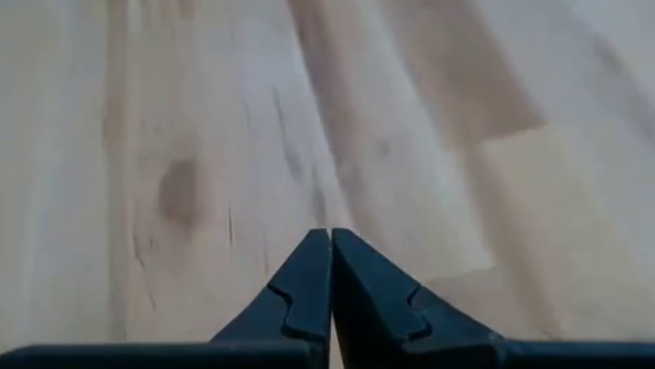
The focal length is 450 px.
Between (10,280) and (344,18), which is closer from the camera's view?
(10,280)

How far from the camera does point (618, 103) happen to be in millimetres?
193

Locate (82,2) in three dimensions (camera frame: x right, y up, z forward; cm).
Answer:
(-14.6, 10.9, 25.2)

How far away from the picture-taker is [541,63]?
206mm

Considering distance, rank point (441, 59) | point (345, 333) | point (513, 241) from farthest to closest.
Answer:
point (441, 59)
point (513, 241)
point (345, 333)

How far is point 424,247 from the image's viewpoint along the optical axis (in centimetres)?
16.8

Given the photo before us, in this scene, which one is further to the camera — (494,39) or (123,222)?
(494,39)

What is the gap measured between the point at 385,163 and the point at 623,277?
0.09 m

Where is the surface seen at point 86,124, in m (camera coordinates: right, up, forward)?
(-0.116, 0.029, 0.206)

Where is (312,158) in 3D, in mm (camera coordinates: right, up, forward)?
(-7, 11, 189)

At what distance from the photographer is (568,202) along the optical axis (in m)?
0.17

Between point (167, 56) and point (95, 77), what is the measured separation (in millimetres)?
39

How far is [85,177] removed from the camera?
19.1 cm

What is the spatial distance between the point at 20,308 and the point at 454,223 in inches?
6.62

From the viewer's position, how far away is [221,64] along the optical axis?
0.22 metres

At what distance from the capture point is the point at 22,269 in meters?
0.17

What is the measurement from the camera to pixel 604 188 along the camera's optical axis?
175 mm

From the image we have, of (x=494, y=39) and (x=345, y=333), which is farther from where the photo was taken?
(x=494, y=39)

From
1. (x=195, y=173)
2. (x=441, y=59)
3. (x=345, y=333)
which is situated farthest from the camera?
(x=441, y=59)

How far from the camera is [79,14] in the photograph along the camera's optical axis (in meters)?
0.25

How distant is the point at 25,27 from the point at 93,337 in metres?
0.20

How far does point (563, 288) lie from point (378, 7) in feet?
0.51

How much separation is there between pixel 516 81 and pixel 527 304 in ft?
0.32
